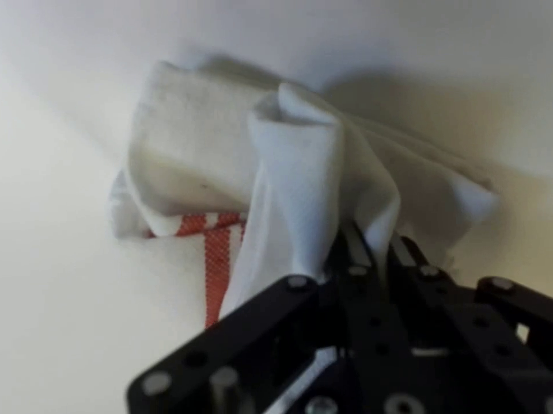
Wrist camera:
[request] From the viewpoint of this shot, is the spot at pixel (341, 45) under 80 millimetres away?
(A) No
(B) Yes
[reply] (A) No
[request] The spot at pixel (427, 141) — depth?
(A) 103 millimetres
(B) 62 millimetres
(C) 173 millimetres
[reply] (C) 173 millimetres
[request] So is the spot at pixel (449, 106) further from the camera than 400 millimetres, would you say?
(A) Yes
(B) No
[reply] (B) No
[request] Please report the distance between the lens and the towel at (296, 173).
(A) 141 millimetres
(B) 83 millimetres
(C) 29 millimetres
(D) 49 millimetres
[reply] (A) 141 millimetres
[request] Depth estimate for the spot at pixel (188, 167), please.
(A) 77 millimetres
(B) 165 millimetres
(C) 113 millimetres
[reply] (B) 165 millimetres
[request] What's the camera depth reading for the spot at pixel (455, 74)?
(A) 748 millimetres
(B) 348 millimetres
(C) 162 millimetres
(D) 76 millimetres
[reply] (C) 162 millimetres
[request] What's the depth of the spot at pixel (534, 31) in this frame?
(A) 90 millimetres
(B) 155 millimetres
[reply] (B) 155 millimetres
